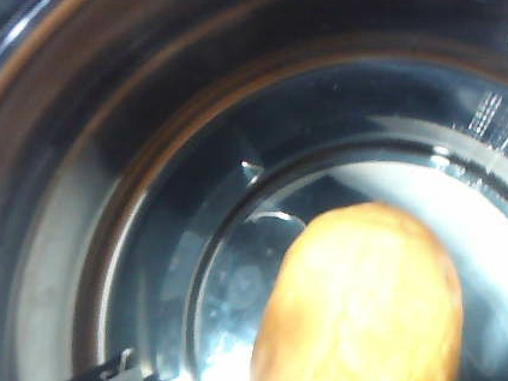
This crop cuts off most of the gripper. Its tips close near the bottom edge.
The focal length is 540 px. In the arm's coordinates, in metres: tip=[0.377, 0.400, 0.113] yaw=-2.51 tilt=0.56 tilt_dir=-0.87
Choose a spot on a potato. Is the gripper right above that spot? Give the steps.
Potato: at (356, 358)
Where the gripper would land: (332, 366)
Error right in the image: about 0.005 m
Error up in the image: about 0.002 m
Image right, in the arm's axes = (cos(yaw), sin(yaw)) = (cos(-2.51), sin(-2.51)) = (-0.807, -0.590)
Image up, in the arm's axes = (-sin(yaw), cos(yaw)) = (0.590, -0.807)
Move = error right * image right + error up * image up = 0.005 * (-0.807, -0.590) + 0.002 * (0.590, -0.807) = (-0.003, -0.005) m
Goal = tip + move = (0.377, 0.400) + (-0.003, -0.005) = (0.374, 0.395) m
Distance to move = sqrt((-0.003)^2 + (-0.005)^2) = 0.006 m
Lined up (within 0.02 m)? 0.006 < 0.02, so yes
